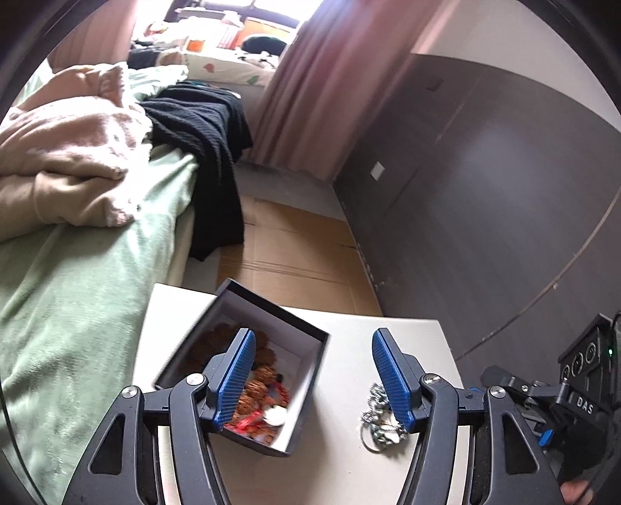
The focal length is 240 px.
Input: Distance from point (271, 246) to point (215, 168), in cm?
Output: 52.0 centimeters
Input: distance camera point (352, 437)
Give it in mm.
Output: 202 millimeters
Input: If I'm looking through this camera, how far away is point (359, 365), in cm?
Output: 26.9 centimeters
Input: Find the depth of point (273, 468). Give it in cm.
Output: 15.4 centimeters
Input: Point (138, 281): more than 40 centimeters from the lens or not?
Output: no
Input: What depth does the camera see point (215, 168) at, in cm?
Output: 52.1 centimeters
